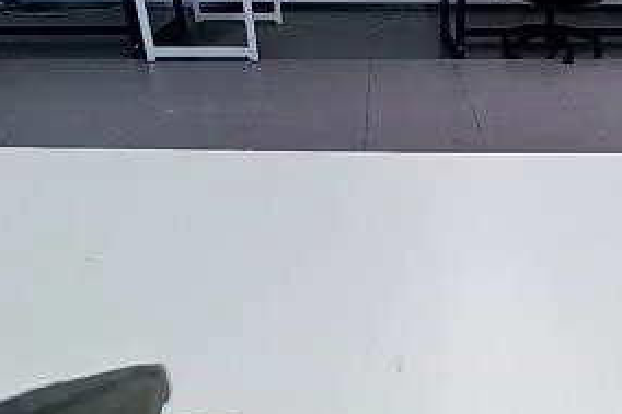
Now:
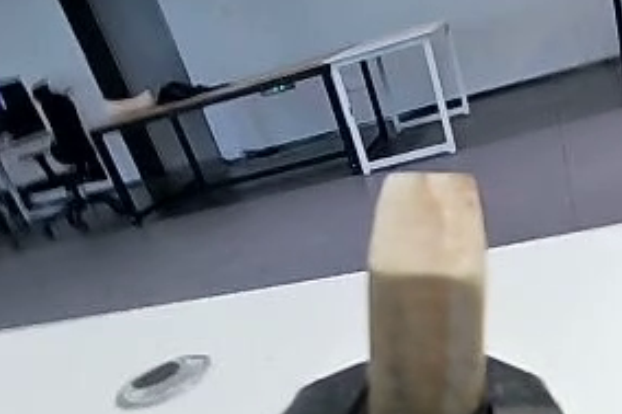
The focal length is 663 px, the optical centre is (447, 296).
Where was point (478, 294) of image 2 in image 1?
moved
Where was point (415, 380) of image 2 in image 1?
moved
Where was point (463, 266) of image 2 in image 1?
moved
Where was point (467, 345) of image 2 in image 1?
moved
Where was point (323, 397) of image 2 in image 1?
on the gripper
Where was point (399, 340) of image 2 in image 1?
moved
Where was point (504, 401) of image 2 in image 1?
on the gripper
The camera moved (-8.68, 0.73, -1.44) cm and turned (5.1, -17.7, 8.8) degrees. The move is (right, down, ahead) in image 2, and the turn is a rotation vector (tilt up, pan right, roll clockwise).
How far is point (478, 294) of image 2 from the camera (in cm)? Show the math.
Same point in image 1: it moved, so can't triangulate
Depth by eye ≈ 7.2 cm
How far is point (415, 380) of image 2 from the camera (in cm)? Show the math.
Same point in image 1: it moved, so can't triangulate
Depth by eye ≈ 7.5 cm
